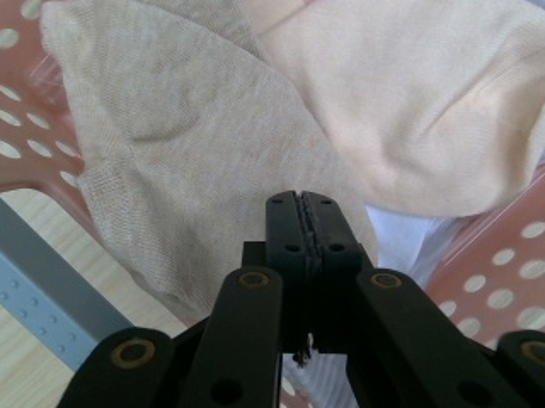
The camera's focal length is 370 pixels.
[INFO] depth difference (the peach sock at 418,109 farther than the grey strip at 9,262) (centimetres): 5
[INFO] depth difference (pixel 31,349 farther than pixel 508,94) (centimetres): 4
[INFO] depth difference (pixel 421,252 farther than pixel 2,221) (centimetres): 6
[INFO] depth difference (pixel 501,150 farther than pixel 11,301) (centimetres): 5
